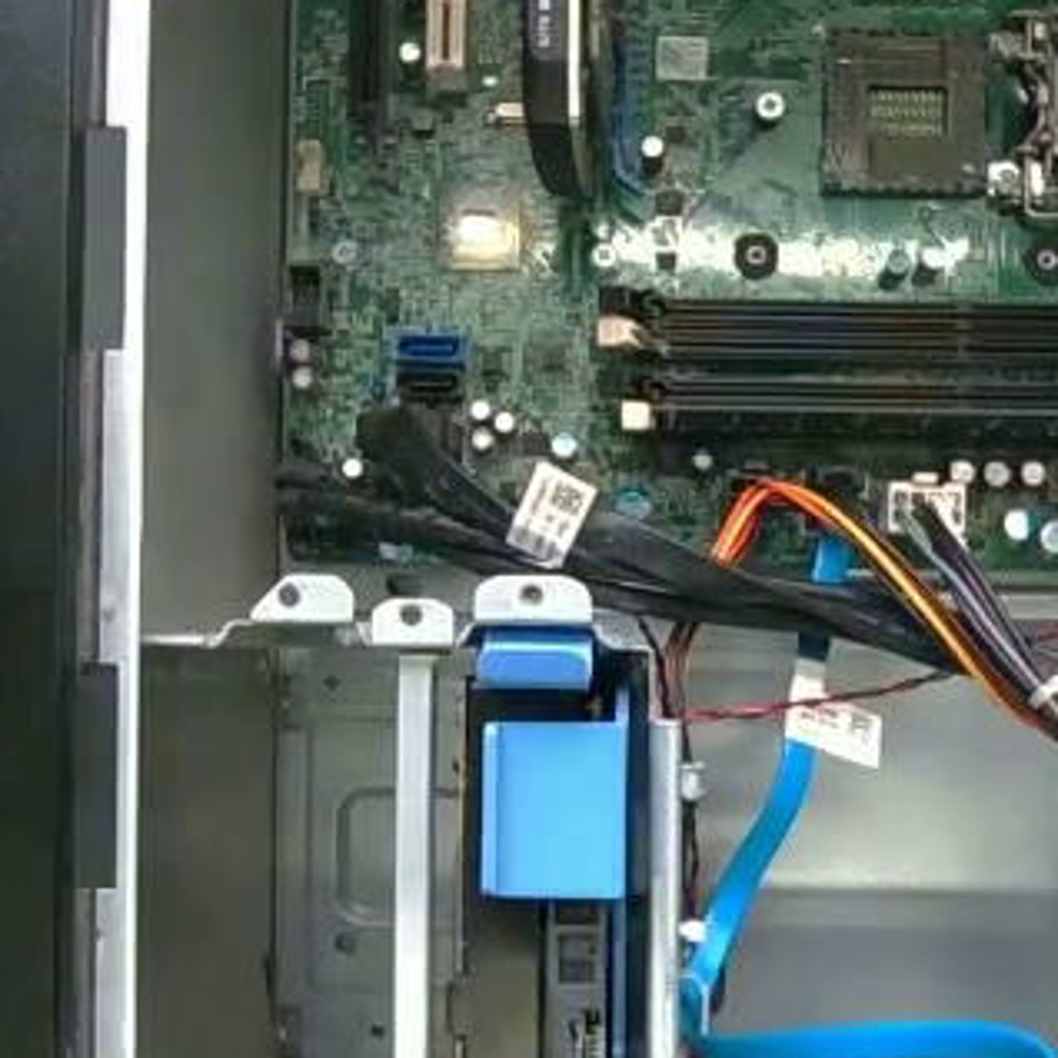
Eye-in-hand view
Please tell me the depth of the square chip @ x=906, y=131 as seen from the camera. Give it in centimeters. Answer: About 33.8 centimeters.
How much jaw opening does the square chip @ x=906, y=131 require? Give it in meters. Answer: About 0.040 meters.
